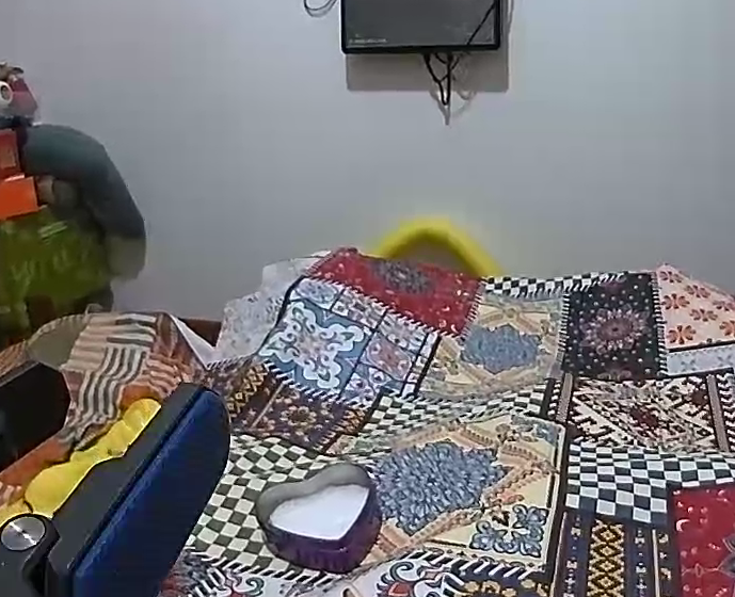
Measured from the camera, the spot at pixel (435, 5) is 144 cm away.
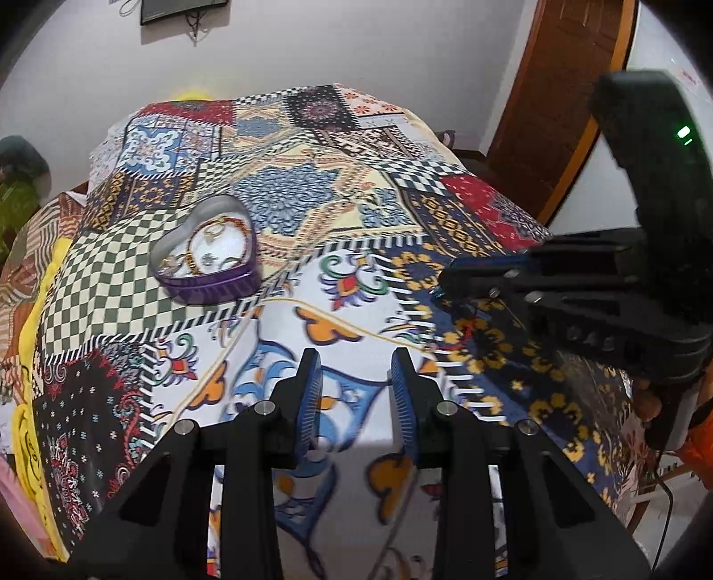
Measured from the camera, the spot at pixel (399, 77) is 124 cm away.
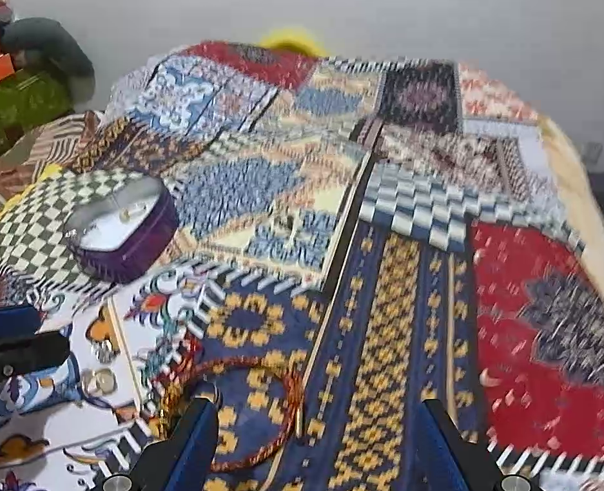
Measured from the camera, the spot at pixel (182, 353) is 19 cm away.
